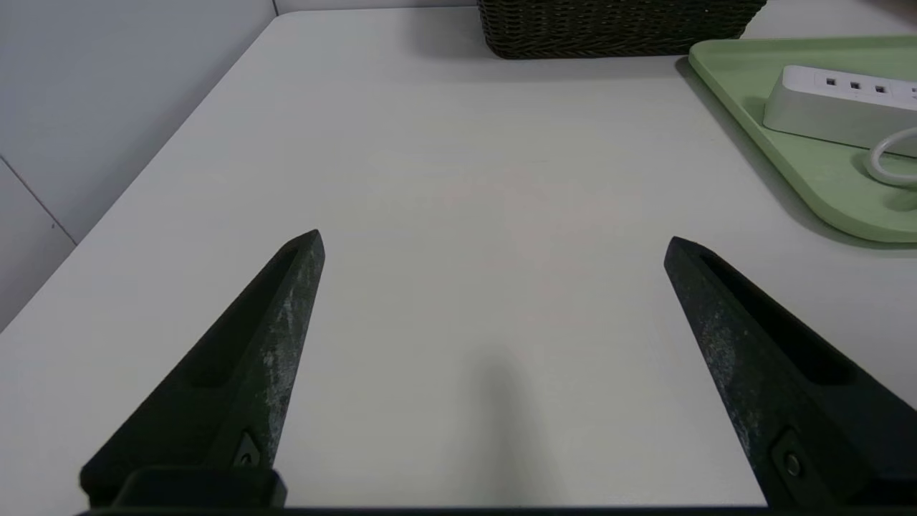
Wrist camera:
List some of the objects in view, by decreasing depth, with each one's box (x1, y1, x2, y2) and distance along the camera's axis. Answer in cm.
1. black wicker basket: [478, 0, 767, 59], 40.7 cm
2. white power strip: [764, 65, 917, 157], 29.6 cm
3. green tray: [689, 36, 917, 243], 28.2 cm

